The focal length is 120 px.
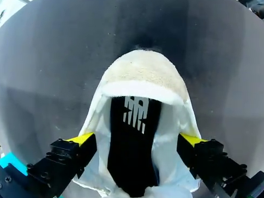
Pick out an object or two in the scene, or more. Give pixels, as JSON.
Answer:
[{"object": "black insole", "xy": [132, 143]}, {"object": "shoe", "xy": [143, 74]}]

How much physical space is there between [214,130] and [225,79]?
0.313 feet

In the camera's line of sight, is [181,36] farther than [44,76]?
No

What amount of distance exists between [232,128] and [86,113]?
0.28 meters

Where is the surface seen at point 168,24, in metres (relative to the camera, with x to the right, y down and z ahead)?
(0.058, -0.117, 0.149)

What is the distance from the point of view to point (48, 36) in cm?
17.2

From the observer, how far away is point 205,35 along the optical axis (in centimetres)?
14.4

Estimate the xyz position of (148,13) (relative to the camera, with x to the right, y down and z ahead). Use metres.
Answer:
(0.026, -0.138, 0.149)

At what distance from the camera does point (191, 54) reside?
0.504 ft

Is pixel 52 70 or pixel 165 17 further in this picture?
pixel 52 70

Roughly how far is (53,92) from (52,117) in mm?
55

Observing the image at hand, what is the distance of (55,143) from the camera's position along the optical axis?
66 mm

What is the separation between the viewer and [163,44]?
0.513 ft

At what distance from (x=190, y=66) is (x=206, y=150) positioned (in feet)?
0.44

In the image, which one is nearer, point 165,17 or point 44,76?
point 165,17

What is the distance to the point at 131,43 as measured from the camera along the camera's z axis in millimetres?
161

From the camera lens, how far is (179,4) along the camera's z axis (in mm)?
138

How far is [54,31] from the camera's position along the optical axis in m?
0.17
